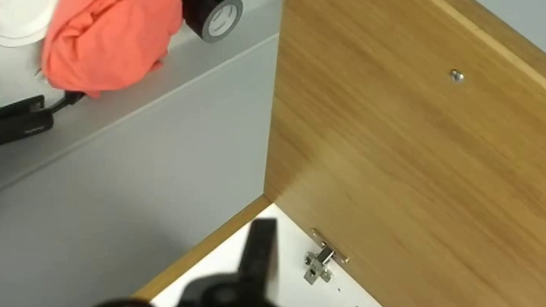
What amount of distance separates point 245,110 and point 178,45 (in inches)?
8.43

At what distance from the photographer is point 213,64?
1.313 m

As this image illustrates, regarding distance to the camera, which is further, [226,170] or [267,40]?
[267,40]

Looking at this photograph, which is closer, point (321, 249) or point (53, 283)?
point (321, 249)

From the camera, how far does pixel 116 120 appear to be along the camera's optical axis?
1.167 m

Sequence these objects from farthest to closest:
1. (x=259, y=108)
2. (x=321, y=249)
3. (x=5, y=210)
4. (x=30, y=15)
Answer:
(x=259, y=108) > (x=5, y=210) > (x=30, y=15) > (x=321, y=249)

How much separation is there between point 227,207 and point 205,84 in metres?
0.307

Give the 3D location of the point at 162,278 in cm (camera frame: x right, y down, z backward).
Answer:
(-10.1, 11.6, -53.5)

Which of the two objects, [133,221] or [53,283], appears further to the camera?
[133,221]

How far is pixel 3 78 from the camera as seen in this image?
3.260 feet

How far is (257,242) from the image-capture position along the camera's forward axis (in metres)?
0.139

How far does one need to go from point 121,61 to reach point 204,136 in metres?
0.225

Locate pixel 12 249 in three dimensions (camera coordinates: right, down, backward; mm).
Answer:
(-432, 160, -983)

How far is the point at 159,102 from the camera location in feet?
3.998

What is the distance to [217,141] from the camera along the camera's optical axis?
120.2 centimetres

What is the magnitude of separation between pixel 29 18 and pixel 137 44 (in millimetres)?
209

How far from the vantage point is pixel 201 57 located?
51.83 inches

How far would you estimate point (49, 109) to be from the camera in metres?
1.103

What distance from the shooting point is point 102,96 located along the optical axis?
1.187 meters

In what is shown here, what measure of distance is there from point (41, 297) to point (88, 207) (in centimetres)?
17.6

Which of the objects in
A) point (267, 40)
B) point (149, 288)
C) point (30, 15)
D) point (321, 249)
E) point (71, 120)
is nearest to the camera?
point (149, 288)

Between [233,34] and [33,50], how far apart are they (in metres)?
0.505

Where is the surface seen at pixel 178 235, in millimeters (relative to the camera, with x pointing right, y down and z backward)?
(-173, 152, -1065)
